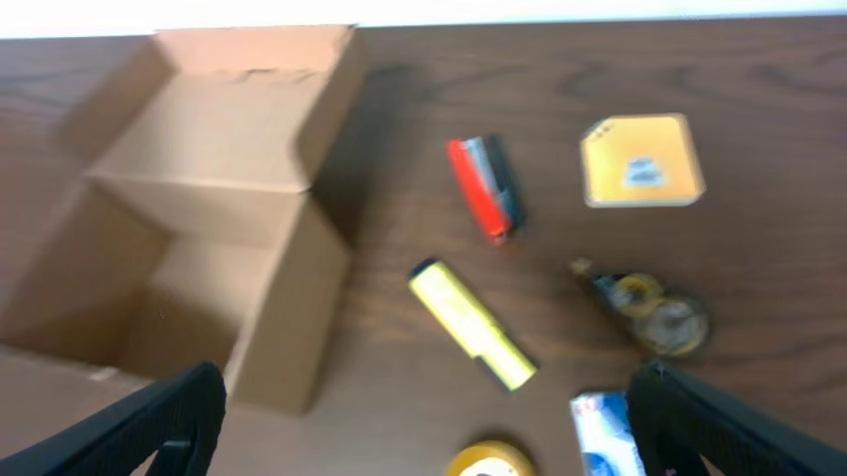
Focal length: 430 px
Operator: Looking through the wrist camera, on which side of the gripper would you not find the yellow notepad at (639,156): left or right?
Robot: left
Operator: Where, left or right, would the yellow notepad be in a left-right mirrored copy of the picture?
Robot: left
